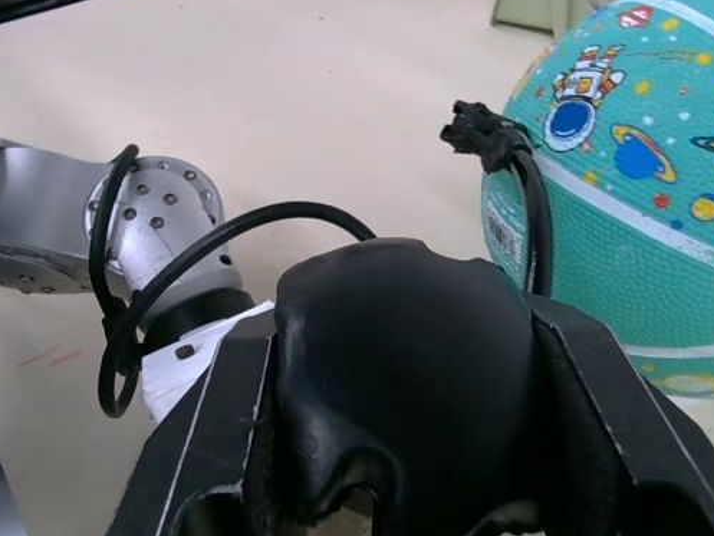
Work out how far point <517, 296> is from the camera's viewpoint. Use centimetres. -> 8.0 centimetres.
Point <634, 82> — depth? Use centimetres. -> That's 18.9 centimetres.
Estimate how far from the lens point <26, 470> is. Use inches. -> I'd say 10.0 inches.
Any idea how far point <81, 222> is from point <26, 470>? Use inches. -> I'd say 4.9 inches.
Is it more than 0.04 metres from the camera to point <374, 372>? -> yes
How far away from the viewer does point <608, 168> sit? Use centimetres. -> About 18.9 centimetres from the camera.
